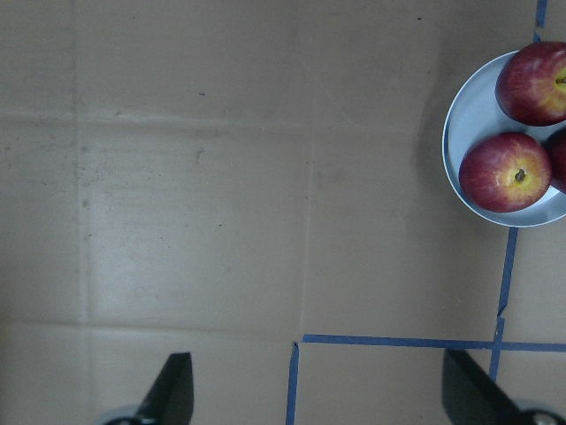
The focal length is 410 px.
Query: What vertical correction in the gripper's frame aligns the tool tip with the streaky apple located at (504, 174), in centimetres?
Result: up 7.3cm
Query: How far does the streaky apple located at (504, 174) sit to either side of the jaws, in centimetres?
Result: right 19.3cm
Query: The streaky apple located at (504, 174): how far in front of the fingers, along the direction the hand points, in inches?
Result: about 9.1in
